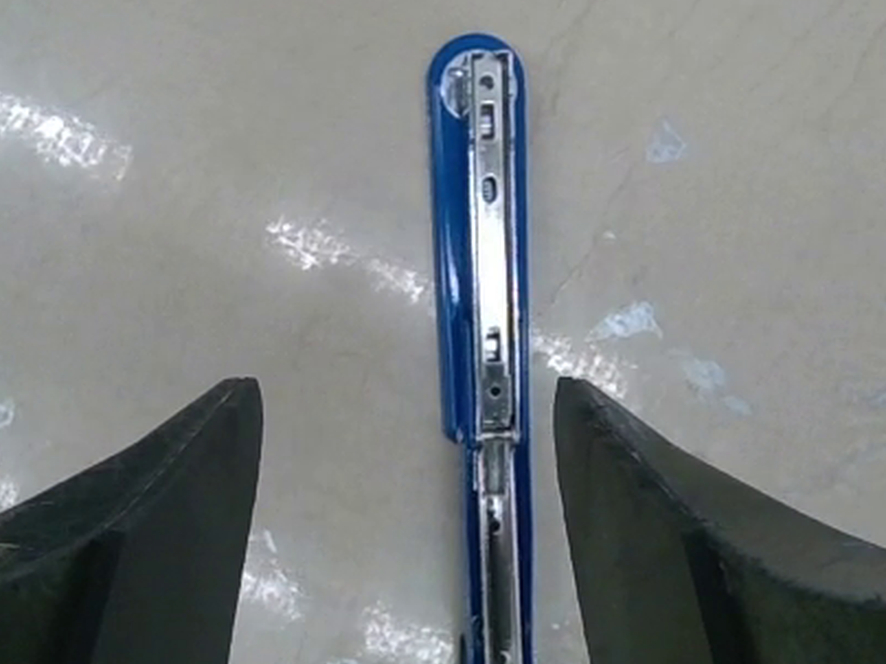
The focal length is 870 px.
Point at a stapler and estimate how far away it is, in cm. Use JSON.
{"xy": [483, 303], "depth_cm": 30.4}
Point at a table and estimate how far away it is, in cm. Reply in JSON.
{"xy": [836, 84], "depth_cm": 34.4}
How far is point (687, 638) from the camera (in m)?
0.08
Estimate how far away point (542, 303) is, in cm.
33.2
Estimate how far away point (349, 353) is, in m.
0.33
